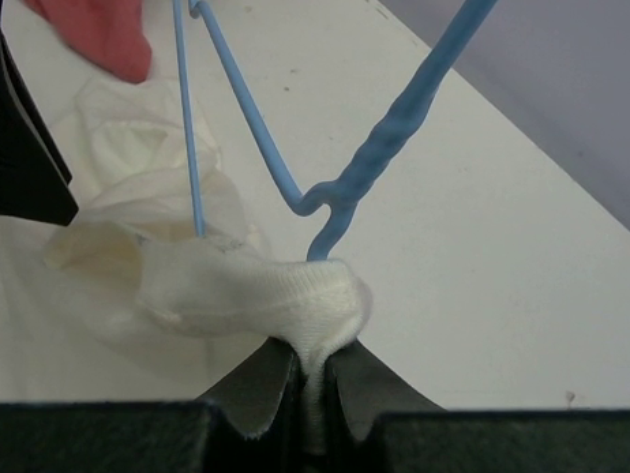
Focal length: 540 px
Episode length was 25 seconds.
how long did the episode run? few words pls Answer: 25 seconds
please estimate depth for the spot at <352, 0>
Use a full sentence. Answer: As far as I can tell, the spot at <352, 0> is 0.656 m from the camera.
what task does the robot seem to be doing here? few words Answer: Handling clothes with a hanger
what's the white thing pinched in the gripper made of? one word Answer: Fabric
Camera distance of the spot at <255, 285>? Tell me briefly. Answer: The spot at <255, 285> sits 0.114 m from the camera.
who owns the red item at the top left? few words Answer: Can't tell from the photo
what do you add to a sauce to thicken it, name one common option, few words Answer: A cornstarch slurry
